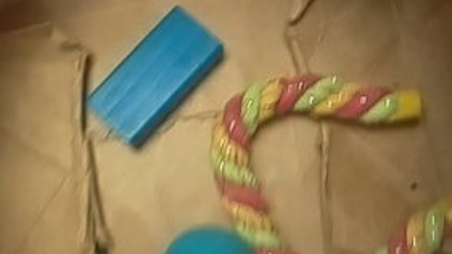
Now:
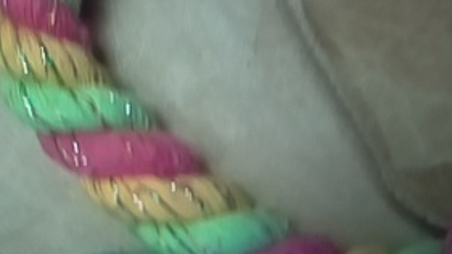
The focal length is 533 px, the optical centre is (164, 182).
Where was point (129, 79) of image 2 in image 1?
[254, 167]
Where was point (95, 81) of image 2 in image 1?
[246, 168]
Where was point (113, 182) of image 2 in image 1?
[236, 205]
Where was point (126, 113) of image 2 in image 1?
[252, 182]
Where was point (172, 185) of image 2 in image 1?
[256, 215]
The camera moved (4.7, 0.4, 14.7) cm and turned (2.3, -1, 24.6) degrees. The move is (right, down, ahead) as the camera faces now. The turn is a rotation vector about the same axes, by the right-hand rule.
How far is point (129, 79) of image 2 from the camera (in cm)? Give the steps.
Same point in image 1: (254, 167)
Lens distortion: small
With the camera's turn undone = (254, 167) rotated by (-2.3, 1, -24.6) degrees = (253, 150)
Parallax in x = 253 − 129 = 124 px
Pixels from centre = 253 − 164 = 89 px
Depth = (focal length × move right − pixels from centre × move ahead) ÷ parallax = (533 × 4.7 − 89 × 14.7) ÷ 124 = (2505.1 − 1308.3) ÷ 124 = 1196.8 ÷ 124 = 9.7 cm
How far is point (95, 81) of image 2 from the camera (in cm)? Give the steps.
Same point in image 1: (246, 168)
Lens distortion: small
With the camera's turn undone = (246, 168) rotated by (-2.3, 1, -24.6) degrees = (246, 154)
Parallax in x = 246 − 95 = 151 px
Pixels from centre = 246 − 164 = 82 px
Depth = (focal length × move right − pixels from centre × move ahead) ÷ parallax = (533 × 4.7 − 82 × 14.7) ÷ 151 = (2505.1 − 1205.4) ÷ 151 = 1299.7 ÷ 151 = 8.6 cm
